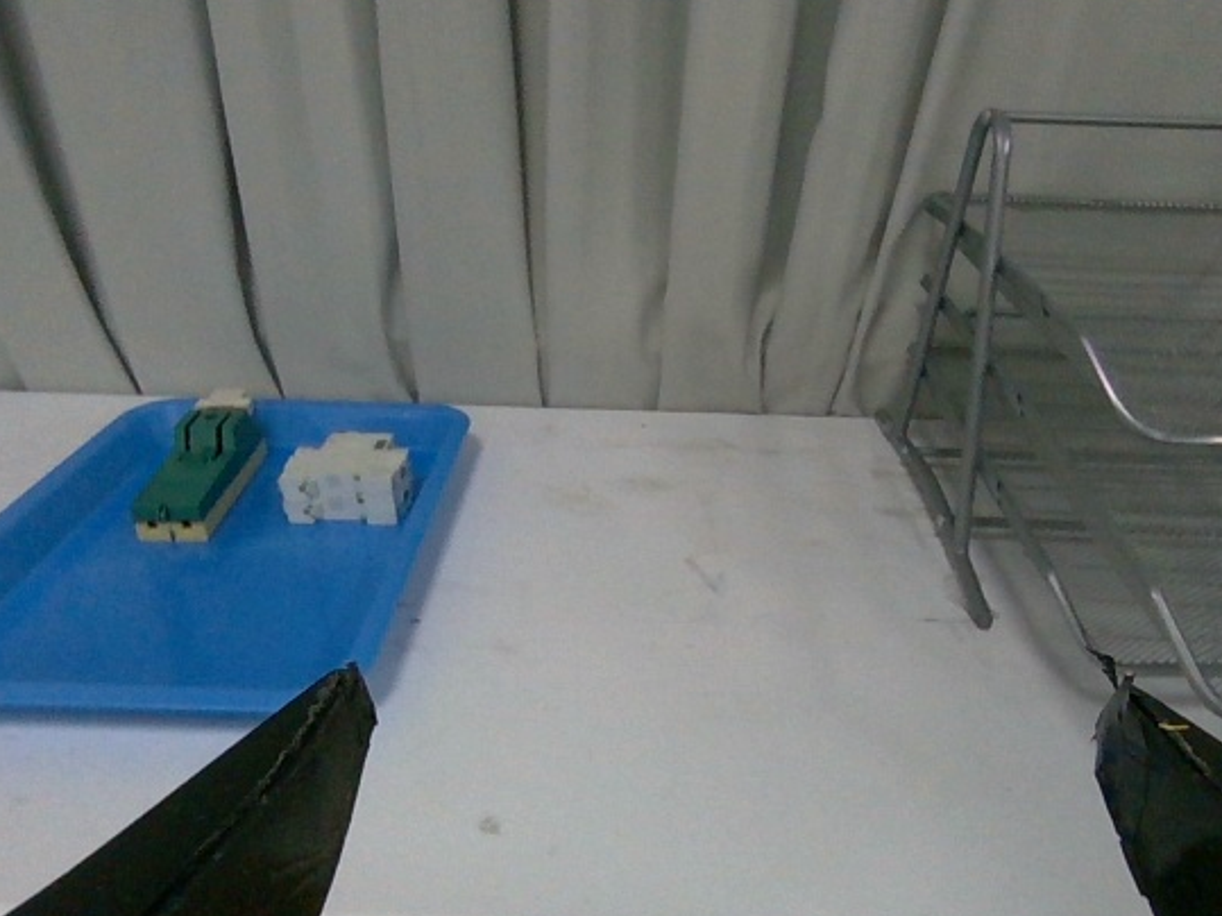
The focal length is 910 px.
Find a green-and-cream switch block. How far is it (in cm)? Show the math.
Pixel: (198, 468)
Edge pixels: (170, 456), (239, 495)
Apparent span = sqrt((239 - 170)^2 + (495 - 456)^2) = 79 px
Real span: about 5.3 cm
Distance = focal length * real span / apparent span = 910 * 5.3 / 79 = 61.1 cm
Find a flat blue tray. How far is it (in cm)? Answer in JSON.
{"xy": [53, 633], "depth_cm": 50.7}
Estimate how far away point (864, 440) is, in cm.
74.3
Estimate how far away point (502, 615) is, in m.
0.532
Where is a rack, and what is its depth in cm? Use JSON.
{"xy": [973, 522], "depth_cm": 60.9}
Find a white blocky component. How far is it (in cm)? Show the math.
Pixel: (348, 479)
Edge pixels: (279, 475), (411, 481)
Apparent span = sqrt((411 - 279)^2 + (481 - 475)^2) = 132 px
Real span: about 8.5 cm
Distance = focal length * real span / apparent span = 910 * 8.5 / 132 = 58.6 cm
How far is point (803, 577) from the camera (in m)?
0.576
